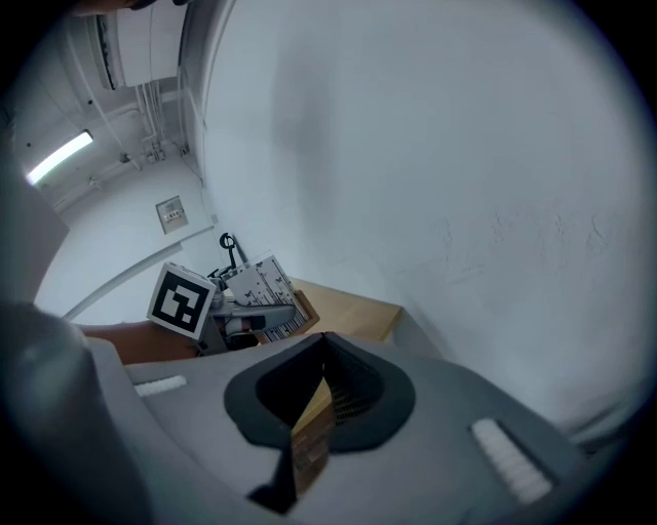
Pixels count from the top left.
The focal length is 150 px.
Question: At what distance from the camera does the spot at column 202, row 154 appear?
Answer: About 51.5 in.

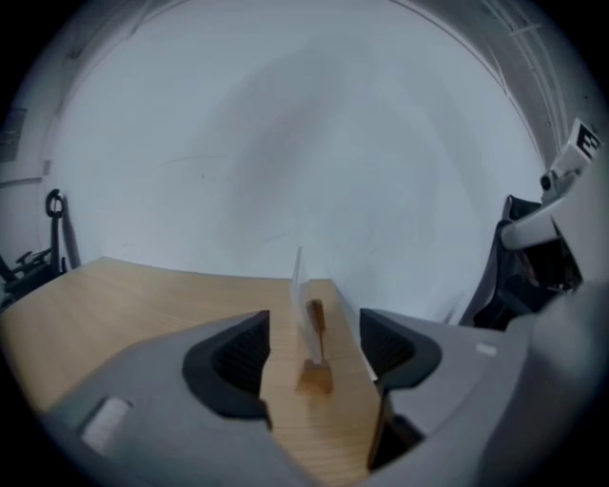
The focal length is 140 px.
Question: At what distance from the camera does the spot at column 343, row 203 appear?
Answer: About 13.0 in.

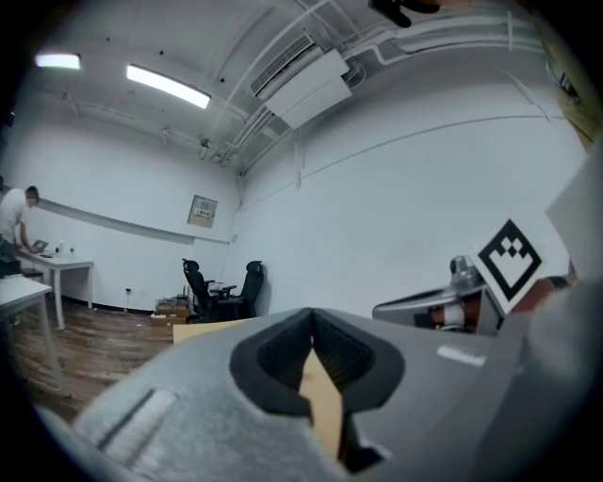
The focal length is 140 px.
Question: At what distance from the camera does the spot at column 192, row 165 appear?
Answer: About 80.6 in.

